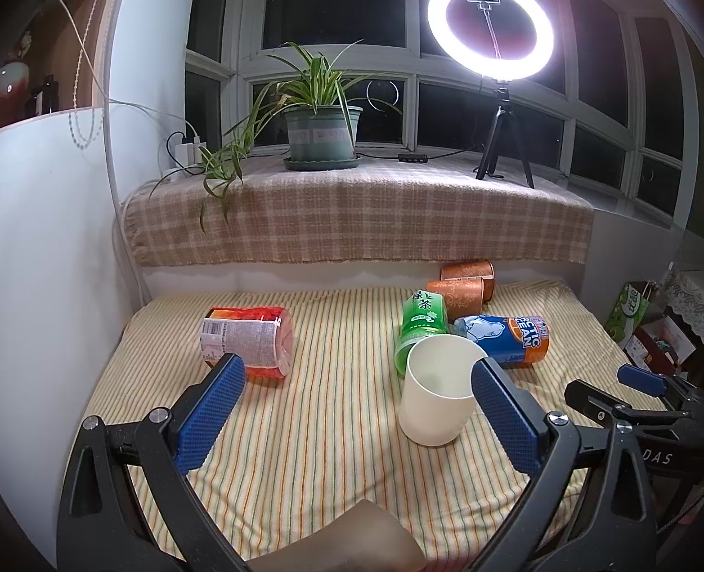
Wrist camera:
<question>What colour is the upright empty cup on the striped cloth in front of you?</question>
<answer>The upright cup is off-white.</answer>
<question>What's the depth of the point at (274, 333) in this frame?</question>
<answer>0.280 metres.</answer>
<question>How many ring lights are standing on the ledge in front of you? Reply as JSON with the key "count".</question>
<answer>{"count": 1}</answer>
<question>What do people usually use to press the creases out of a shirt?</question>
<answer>A clothes iron</answer>
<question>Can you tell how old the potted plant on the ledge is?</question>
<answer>No, I can't tell its age.</answer>
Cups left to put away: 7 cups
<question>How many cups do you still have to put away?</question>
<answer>7 cups</answer>
